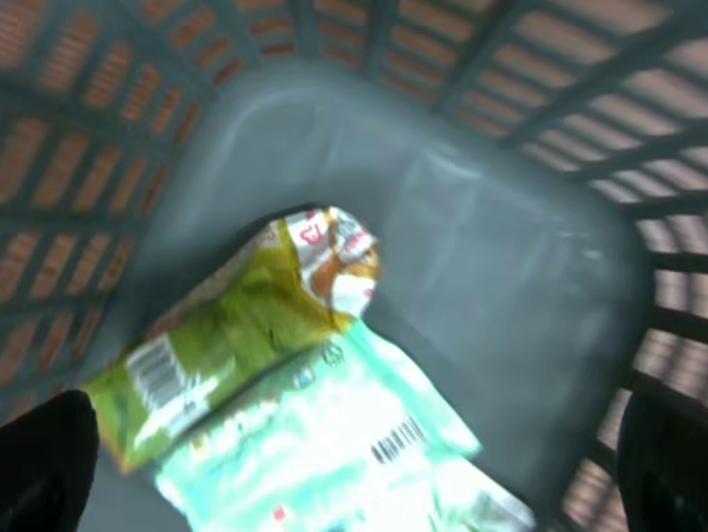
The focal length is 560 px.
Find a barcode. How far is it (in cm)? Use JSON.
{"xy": [407, 435], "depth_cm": 25.0}
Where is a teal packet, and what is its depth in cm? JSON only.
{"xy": [342, 426], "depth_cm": 24.3}
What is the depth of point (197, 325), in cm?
22.8
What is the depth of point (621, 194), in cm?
23.9
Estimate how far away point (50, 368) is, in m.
0.23
